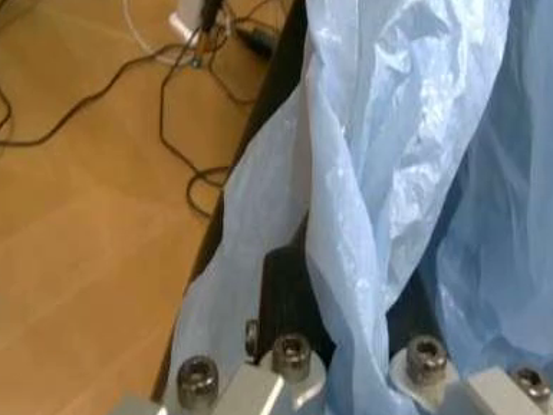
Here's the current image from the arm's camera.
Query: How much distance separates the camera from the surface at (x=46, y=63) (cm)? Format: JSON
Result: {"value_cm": 111.9}
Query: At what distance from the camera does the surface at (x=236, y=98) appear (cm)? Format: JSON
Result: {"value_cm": 128.0}
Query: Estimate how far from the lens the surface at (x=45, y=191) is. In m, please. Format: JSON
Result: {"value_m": 0.966}
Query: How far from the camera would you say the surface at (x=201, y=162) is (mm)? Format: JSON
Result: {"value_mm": 1136}
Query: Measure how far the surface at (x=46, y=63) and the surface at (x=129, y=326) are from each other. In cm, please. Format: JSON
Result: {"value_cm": 54.3}
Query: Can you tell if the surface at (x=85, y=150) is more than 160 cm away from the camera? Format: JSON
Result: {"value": false}
